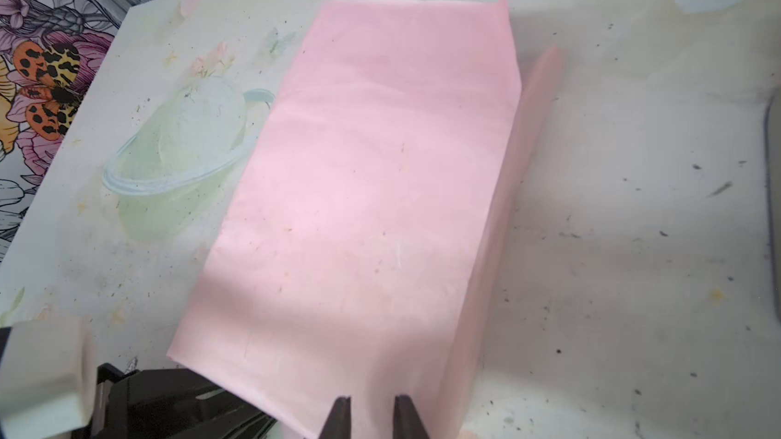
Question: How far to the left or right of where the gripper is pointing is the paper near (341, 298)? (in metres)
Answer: My estimate is 0.011 metres left.

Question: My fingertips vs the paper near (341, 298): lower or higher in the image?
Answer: The fingertips are lower in the image.

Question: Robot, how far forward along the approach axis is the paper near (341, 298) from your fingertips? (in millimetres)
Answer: Roughly 44 millimetres ahead of the tips.

